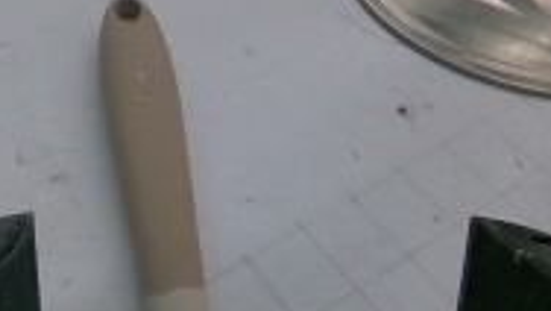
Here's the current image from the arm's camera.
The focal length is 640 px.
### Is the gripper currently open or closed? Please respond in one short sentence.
The gripper is open.

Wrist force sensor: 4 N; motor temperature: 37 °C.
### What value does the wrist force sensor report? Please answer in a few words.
4 N

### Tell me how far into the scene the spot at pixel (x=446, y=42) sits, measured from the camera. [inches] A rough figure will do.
It's about 10 in away.

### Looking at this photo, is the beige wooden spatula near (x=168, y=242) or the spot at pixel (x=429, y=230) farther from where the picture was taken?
The spot at pixel (x=429, y=230) sits farther back.

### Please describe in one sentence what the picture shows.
The picture shows a beige utensil handle with a hole at its end and part of a shiny, round metal object on a whitish surface marked with dark specks and faint lines, with dark gripper fingers at the left and right edges.

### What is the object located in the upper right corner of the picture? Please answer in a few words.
A shiny, round metal object

